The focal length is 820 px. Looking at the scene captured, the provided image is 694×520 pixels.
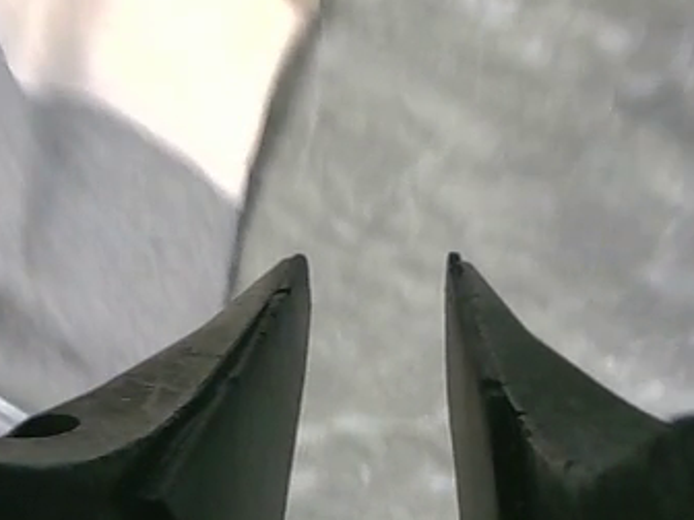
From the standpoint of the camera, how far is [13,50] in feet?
0.833

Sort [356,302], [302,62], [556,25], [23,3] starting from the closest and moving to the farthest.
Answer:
[556,25] → [302,62] → [23,3] → [356,302]

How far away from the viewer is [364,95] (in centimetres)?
22.0

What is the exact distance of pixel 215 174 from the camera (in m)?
0.257

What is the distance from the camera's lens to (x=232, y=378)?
0.308 feet

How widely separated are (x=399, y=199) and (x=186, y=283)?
0.311 ft

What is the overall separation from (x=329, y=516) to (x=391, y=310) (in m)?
0.129

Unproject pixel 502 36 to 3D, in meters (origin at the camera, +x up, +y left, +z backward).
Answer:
(0.056, -0.039, -0.196)

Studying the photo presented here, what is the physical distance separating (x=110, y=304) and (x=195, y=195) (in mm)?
75

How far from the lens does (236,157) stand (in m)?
0.250

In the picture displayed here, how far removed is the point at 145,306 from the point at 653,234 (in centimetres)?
18.5

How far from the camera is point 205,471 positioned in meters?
0.082

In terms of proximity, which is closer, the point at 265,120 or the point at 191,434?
the point at 191,434

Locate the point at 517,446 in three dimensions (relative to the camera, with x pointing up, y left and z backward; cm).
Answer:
(-1.6, -1.5, -7.0)

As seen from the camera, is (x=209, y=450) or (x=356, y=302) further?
(x=356, y=302)

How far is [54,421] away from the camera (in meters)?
0.081

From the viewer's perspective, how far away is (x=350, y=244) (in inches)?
10.09

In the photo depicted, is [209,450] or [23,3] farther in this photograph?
[23,3]

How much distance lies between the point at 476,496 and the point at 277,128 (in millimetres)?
162

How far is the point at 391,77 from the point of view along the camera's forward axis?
0.214 meters

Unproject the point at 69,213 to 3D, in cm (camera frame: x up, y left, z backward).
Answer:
(1.7, 9.8, -29.3)

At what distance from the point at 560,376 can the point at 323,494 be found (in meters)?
0.271

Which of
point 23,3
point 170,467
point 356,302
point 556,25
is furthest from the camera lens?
point 356,302
